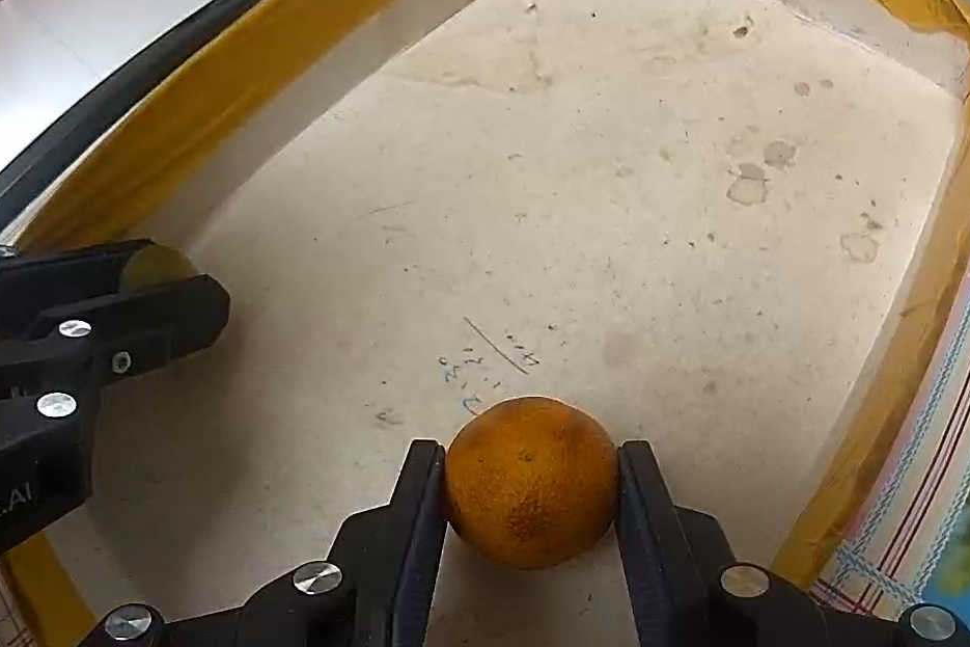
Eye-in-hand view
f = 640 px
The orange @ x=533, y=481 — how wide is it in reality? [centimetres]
about 3.0 cm
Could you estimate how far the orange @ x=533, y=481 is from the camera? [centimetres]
about 10.2 cm
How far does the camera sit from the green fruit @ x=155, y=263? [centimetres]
about 14.6 cm
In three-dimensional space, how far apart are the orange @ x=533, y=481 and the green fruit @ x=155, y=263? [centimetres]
about 11.4 cm
